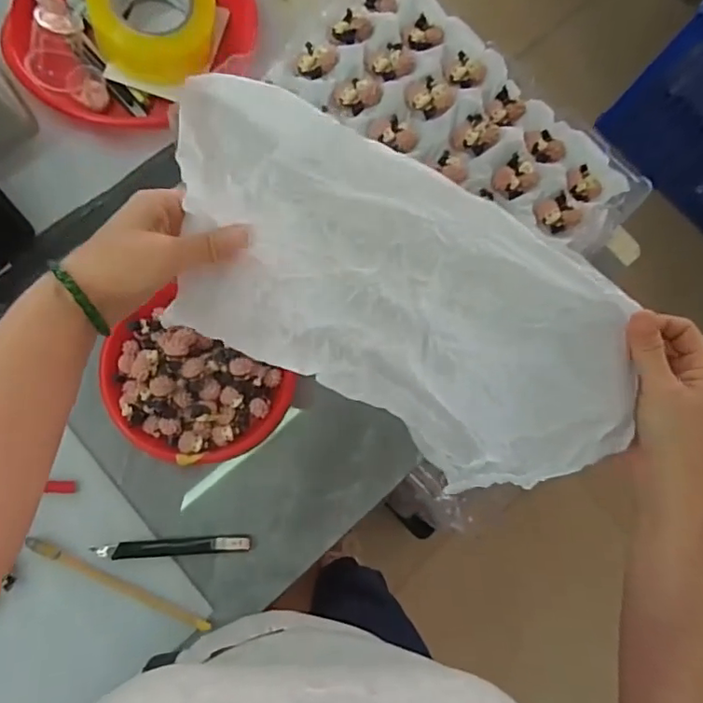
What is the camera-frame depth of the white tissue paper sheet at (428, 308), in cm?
36.3
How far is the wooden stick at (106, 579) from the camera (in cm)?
50.1
